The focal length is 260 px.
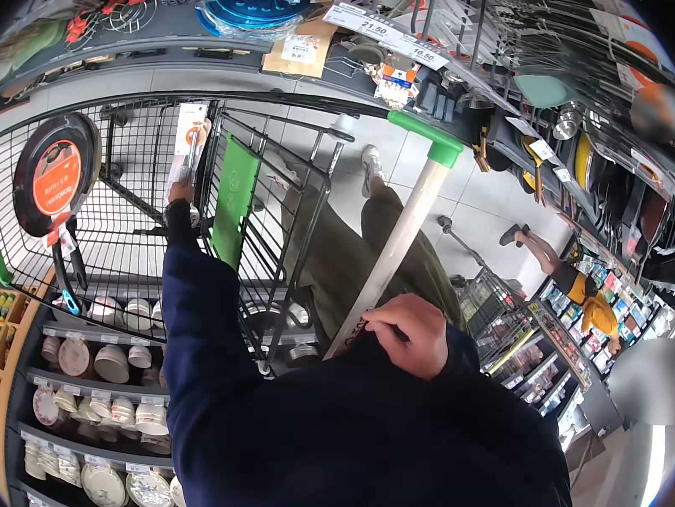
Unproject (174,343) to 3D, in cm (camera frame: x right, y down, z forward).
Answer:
(-19.5, 10.6, 25.3)

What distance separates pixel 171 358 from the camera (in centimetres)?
24.6

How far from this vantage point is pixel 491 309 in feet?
4.495

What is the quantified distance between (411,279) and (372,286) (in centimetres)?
29.5

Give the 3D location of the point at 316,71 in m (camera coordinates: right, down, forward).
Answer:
(-0.066, -0.644, 0.755)

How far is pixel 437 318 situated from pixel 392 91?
0.961 metres

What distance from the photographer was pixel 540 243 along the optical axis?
221.3cm

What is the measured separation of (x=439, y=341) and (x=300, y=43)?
941 millimetres

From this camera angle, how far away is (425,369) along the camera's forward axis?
263 mm

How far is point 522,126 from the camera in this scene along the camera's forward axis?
39.1cm

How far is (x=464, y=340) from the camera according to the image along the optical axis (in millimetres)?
473

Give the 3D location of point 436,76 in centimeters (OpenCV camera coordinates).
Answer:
(44.7, -79.1, 90.5)

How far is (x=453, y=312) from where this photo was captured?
1.805 ft

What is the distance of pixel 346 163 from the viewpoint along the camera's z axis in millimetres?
1244

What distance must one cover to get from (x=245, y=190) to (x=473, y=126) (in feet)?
4.141

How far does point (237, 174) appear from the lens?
17.43 inches

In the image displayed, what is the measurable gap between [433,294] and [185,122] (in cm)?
74.2
